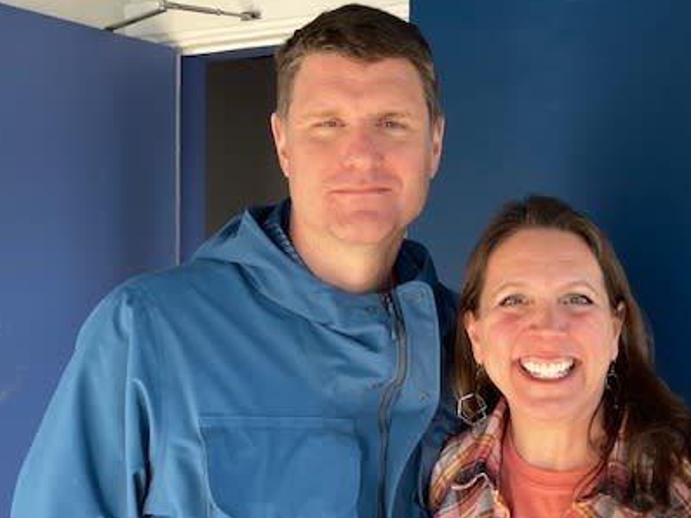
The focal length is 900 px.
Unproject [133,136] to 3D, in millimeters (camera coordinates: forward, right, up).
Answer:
(2429, -553, 320)

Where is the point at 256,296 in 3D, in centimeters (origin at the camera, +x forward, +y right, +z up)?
(121, -12, -5)

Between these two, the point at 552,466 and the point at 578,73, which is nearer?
the point at 552,466

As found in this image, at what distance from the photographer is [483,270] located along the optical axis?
1281 millimetres

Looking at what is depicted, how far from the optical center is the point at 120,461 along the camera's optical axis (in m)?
1.09

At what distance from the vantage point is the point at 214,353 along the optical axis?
3.73 feet

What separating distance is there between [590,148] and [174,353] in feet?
2.53

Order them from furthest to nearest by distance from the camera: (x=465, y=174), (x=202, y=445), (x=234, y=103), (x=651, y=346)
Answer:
(x=234, y=103) → (x=465, y=174) → (x=651, y=346) → (x=202, y=445)

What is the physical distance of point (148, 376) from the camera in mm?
1101

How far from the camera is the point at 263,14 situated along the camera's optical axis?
232cm

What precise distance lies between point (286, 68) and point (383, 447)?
55cm

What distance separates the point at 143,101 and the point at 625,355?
63.2 inches

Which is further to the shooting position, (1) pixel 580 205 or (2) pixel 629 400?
(1) pixel 580 205

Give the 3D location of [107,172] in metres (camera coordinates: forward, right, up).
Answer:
(2.37, -0.61, 0.22)

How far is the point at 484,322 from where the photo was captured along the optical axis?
1.24 meters

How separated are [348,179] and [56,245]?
1279 mm

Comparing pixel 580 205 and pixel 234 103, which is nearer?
pixel 580 205

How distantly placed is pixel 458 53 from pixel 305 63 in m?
0.46

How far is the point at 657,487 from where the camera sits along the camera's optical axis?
1.09 m

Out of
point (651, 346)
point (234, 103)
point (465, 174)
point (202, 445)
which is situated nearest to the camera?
point (202, 445)

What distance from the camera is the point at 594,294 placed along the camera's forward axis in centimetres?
121

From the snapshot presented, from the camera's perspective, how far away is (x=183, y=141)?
2635 millimetres

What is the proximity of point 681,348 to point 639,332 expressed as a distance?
6.7 inches
